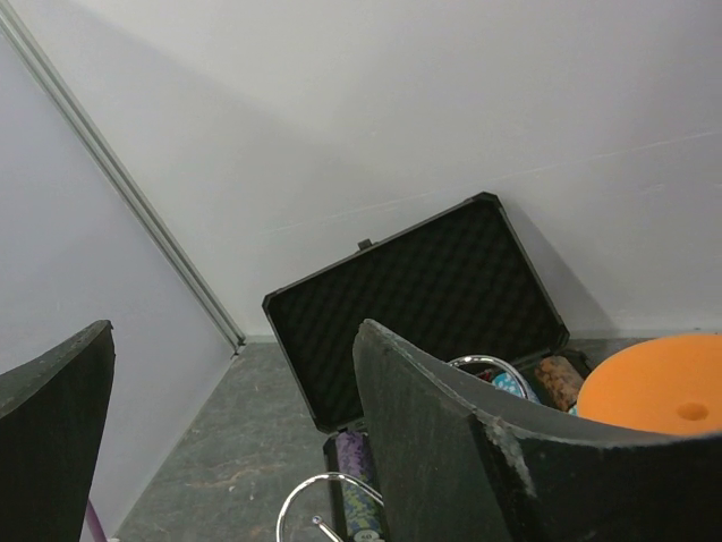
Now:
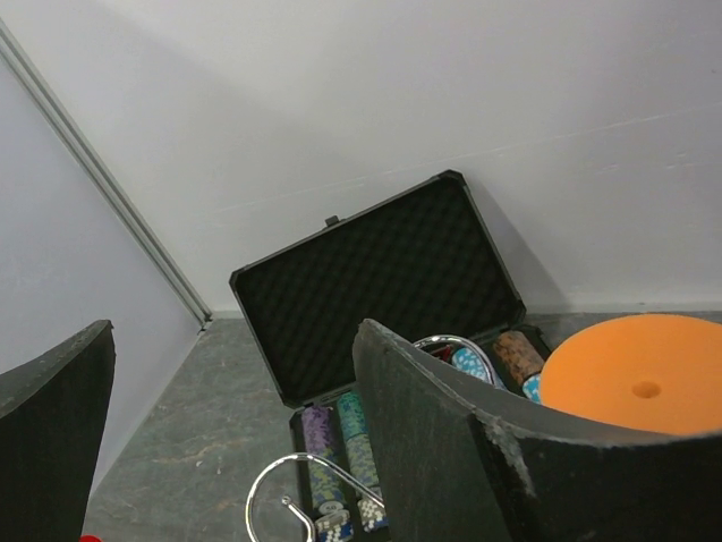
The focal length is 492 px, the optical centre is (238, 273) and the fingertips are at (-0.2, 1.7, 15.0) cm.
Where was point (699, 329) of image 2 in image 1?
out of view
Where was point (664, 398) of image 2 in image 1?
[712, 420]
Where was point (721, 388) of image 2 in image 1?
out of view
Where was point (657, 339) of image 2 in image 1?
[702, 359]
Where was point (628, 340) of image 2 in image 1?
[671, 360]
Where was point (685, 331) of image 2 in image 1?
out of view
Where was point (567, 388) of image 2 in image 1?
[607, 409]
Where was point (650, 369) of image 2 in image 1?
[695, 390]
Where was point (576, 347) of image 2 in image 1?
[615, 367]
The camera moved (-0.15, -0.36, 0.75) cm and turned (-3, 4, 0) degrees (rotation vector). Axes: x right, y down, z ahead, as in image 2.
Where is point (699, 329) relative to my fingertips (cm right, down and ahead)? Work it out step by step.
Same point in image 1: out of view, so can't triangulate
Depth ≈ 19.8 cm
Right of the camera ≈ 18.8 cm
Down from the camera ≈ 2.3 cm
Offset = (right, down, depth) − fingertips = (18.8, 2.3, 19.8) − (-0.2, 1.7, 15.0) = (19.0, 0.6, 4.8) cm
If I closed now, would that point be between the fingertips? no
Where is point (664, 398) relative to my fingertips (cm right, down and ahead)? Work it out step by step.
Same point in image 1: (712, 420)
Lens distortion: small
With the camera's turn undone = (712, 420) rotated by (3, -4, 0) degrees = (644, 384)
Disparity in x = 644 − 664 = -20 px
Pixels from centre = 644 − 238 = 406 px
Depth = (focal length × move right − pixels from centre × move ahead) / disparity = (492 × (-0.15) − 406 × 0.75) / (-20) = (-73.8 − 304.5) / (-20) = -378.3 / (-20) = 18.9 cm
Right of the camera ≈ 16.6 cm
Down from the camera ≈ 4.9 cm
Offset = (right, down, depth) − fingertips = (16.6, 4.9, 18.9) − (-0.2, 1.7, 15.0) = (16.8, 3.2, 3.9) cm
If I closed now, would that point be between the fingertips? no
